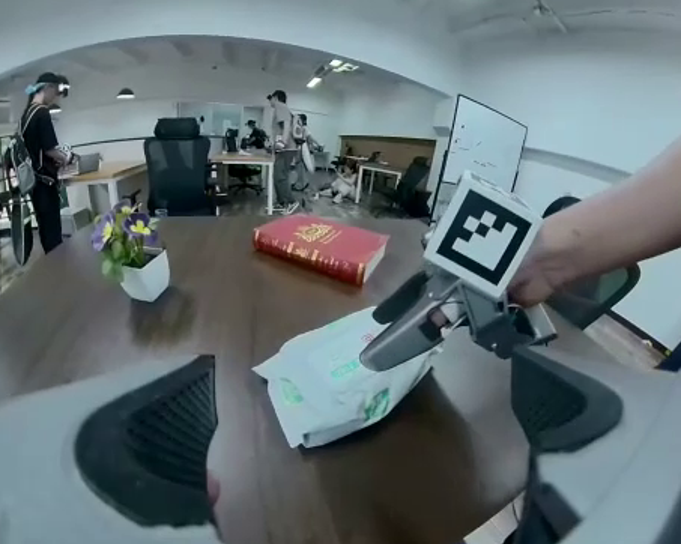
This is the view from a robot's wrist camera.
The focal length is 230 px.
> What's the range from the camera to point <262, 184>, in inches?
About 163.4 in
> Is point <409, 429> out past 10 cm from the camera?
Yep
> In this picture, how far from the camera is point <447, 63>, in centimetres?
About 238.8 cm
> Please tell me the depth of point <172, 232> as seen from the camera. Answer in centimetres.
About 56.3 cm
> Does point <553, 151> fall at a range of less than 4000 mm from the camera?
Yep
